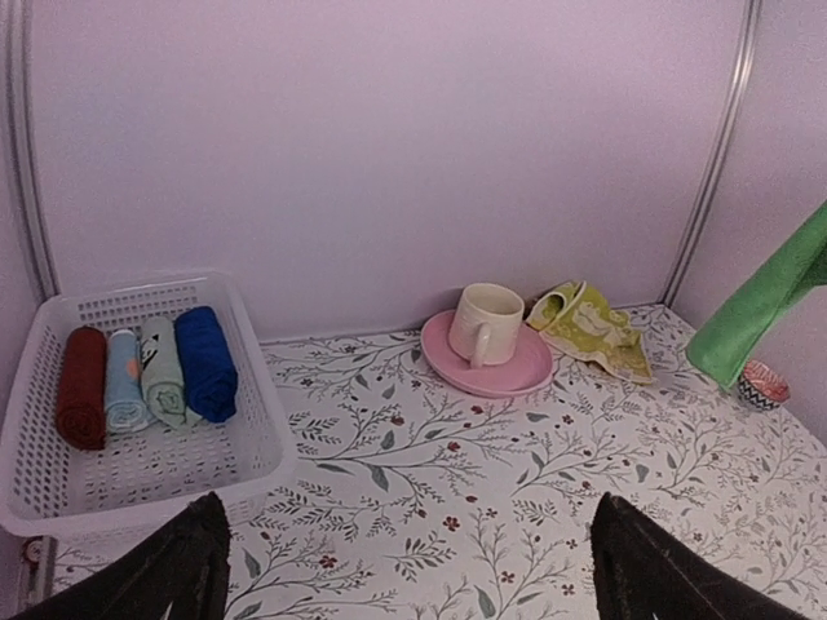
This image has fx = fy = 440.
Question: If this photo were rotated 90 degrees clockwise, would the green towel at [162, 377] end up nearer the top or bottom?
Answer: top

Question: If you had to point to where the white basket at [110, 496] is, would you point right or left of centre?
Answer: left

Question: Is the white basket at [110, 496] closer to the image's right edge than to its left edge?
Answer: no

